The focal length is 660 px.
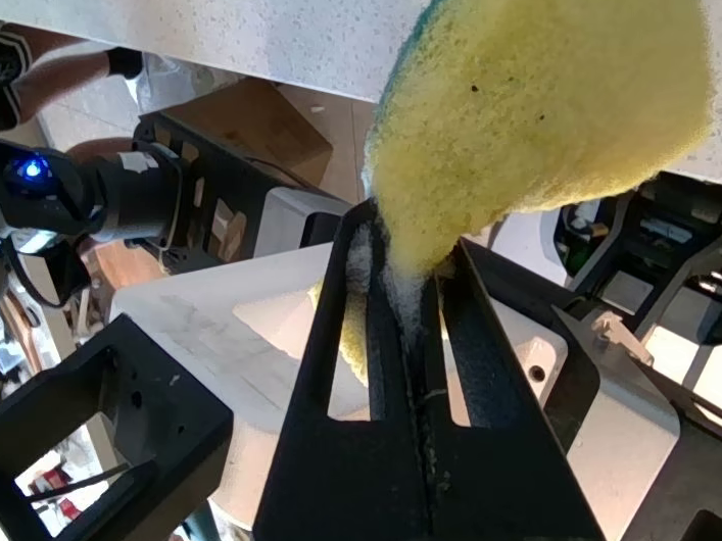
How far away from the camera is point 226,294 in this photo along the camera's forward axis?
0.372m

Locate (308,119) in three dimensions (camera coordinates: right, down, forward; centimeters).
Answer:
(-15.0, -42.0, 181.8)

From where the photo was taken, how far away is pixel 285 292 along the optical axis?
15.65 inches

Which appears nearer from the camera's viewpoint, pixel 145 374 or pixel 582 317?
pixel 145 374

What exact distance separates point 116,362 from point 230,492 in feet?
0.279

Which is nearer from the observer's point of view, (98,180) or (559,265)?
(98,180)

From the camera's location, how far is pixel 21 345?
1553 millimetres

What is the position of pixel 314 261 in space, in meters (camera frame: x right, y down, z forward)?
(-0.034, -0.006, 0.456)

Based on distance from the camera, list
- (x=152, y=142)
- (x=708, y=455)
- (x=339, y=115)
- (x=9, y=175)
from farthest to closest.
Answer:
(x=339, y=115)
(x=152, y=142)
(x=9, y=175)
(x=708, y=455)

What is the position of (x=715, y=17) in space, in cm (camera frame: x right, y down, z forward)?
(15.0, -10.7, 28.1)

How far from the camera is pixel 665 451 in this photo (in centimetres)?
40.3

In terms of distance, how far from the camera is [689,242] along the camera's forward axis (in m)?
0.990

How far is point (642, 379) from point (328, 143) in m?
1.464

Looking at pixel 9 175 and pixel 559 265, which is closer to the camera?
pixel 9 175

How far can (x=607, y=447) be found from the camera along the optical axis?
1.397 feet

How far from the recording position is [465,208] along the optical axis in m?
0.128

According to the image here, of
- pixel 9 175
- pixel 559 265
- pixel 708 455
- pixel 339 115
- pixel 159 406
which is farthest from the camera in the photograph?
pixel 339 115

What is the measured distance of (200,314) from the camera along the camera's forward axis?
34.5 centimetres

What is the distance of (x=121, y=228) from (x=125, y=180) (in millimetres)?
46

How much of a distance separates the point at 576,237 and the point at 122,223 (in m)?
0.771

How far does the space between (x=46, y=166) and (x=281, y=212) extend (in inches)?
7.75

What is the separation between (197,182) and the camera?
646mm

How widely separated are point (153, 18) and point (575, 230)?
2.566 ft
